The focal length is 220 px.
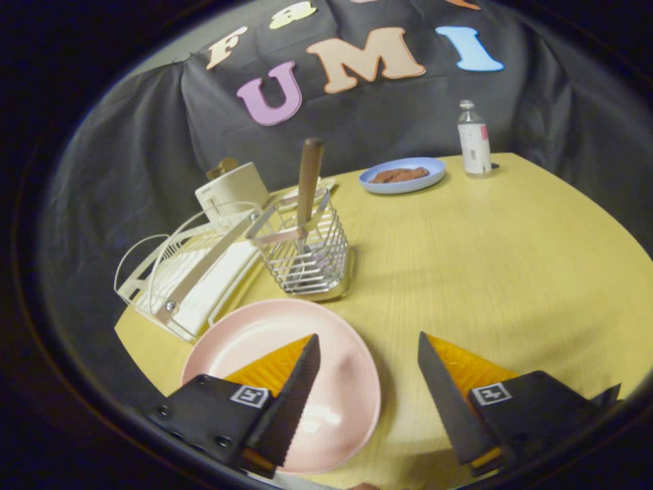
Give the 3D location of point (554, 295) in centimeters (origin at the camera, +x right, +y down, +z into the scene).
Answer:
(19.4, 5.0, 11.2)

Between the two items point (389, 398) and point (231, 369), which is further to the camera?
point (231, 369)

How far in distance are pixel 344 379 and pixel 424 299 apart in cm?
10.6

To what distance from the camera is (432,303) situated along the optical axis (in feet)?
0.558

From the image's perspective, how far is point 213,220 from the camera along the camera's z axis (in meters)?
0.570

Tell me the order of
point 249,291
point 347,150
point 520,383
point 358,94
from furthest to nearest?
point 347,150, point 358,94, point 249,291, point 520,383

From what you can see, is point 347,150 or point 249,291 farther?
point 347,150

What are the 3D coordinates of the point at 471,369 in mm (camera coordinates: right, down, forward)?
(67, 72, 75)

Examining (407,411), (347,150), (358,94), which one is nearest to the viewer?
(407,411)

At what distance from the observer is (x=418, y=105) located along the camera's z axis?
544 millimetres

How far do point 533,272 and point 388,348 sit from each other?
0.537 ft

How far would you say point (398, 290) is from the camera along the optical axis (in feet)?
0.659

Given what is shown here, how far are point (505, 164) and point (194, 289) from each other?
772 millimetres

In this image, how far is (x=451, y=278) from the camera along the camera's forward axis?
18.6cm

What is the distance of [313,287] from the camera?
0.755ft

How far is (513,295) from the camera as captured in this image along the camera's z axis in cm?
13.7

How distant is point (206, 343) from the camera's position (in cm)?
20.7

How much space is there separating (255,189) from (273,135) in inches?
13.36

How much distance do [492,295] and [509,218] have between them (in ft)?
0.532

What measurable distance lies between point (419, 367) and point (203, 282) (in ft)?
1.232

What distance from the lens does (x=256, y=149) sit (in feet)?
2.797

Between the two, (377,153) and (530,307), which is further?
(377,153)

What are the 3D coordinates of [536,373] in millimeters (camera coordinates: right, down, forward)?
(85, 65, 45)
